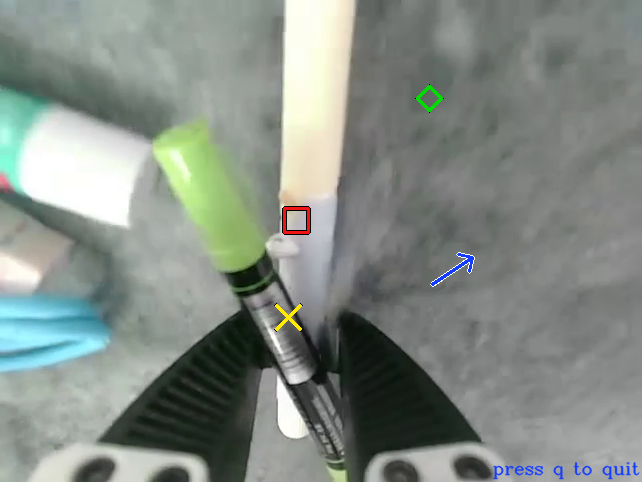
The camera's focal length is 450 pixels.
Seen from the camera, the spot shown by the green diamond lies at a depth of 98 millimeters.
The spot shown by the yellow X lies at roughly 98 millimeters from the camera.
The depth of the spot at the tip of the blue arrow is 118 millimeters.
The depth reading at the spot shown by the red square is 96 millimeters.
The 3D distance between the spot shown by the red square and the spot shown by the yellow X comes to 21 millimeters.
